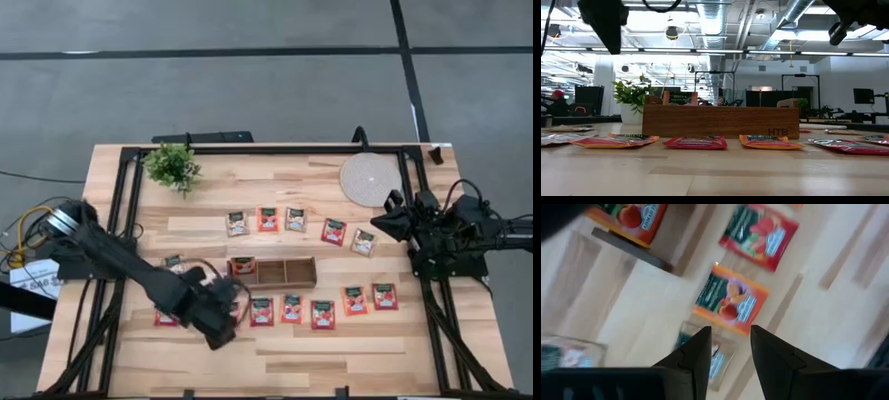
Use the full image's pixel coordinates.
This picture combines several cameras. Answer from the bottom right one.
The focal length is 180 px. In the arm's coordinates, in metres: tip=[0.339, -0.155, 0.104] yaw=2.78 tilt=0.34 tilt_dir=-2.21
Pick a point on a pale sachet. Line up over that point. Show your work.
Pale sachet: pixel (716, 359)
Where the gripper would land: (716, 317)
Error right in the image ≈ 0.001 m
Error up in the image ≈ -0.053 m
Image right, in the arm's axes = (cos(yaw), sin(yaw)) = (cos(2.78), sin(2.78)) = (-0.935, 0.354)
Image up, in the arm's axes = (-sin(yaw), cos(yaw)) = (-0.354, -0.935)
Move = error right * image right + error up * image up = 0.001 * (-0.935, 0.354) + (-0.053) * (-0.354, -0.935) = (0.018, 0.050) m
Goal = tip + move = (0.339, -0.155) + (0.018, 0.050) = (0.357, -0.105) m
Distance to move = sqrt(0.018^2 + 0.050^2) = 0.053 m
Lined up to begin with (within 0.02 m)? 0.053 >= 0.02, so no
